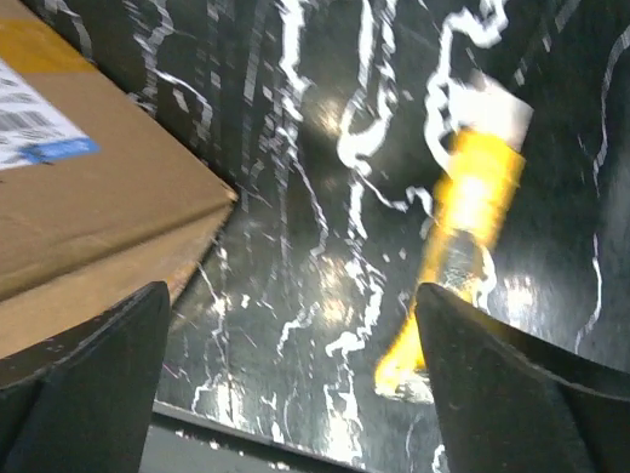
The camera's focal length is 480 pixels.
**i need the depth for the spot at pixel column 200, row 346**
292 millimetres

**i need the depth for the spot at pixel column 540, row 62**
182 millimetres

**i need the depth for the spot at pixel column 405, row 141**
210 millimetres

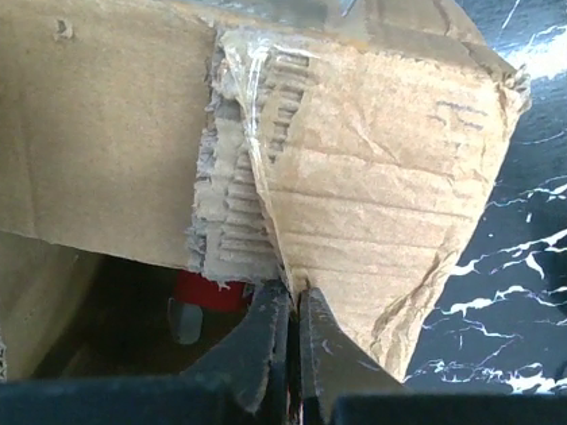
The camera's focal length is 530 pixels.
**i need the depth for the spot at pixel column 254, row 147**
125 millimetres

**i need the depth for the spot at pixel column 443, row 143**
127 millimetres

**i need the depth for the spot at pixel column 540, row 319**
373 millimetres

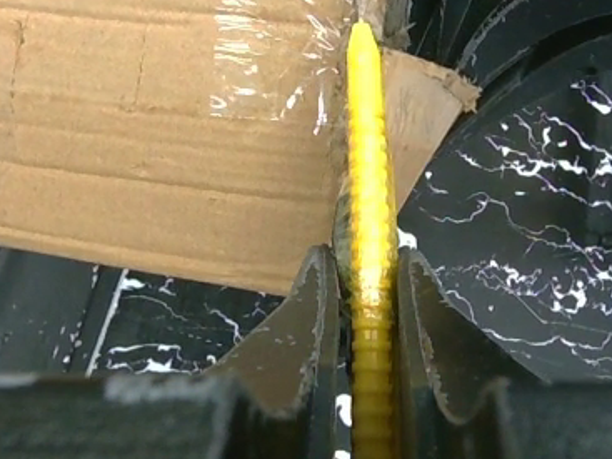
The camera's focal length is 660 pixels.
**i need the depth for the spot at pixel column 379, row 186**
137 millimetres

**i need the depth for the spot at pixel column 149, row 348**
444 millimetres

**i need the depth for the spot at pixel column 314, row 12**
169 millimetres

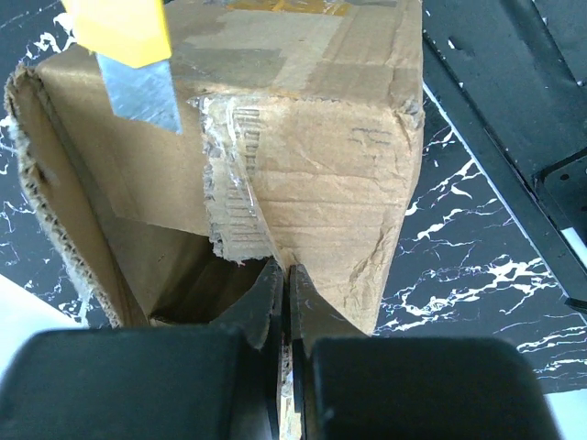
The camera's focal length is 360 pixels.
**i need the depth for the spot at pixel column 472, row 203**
336 millimetres

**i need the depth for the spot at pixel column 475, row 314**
428 millimetres

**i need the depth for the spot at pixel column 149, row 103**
106 millimetres

